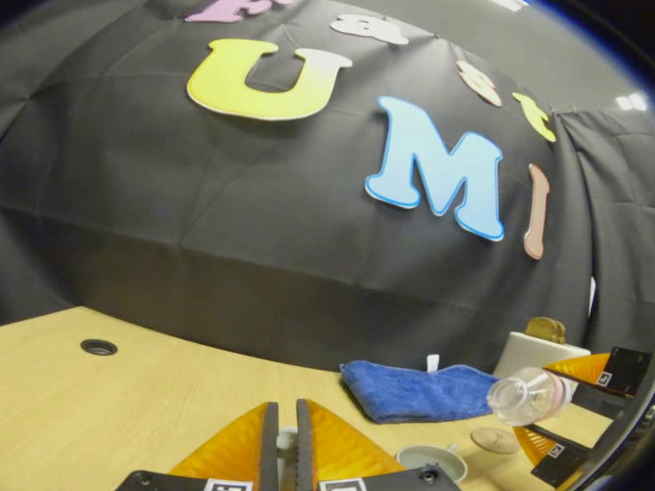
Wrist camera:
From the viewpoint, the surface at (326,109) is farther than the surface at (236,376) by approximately 7.4 in.
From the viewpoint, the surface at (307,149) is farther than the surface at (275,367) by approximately 3.0 in.
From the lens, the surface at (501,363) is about 22.0 in away.
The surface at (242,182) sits 19.3 in from the camera.
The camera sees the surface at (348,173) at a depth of 21.8 in.
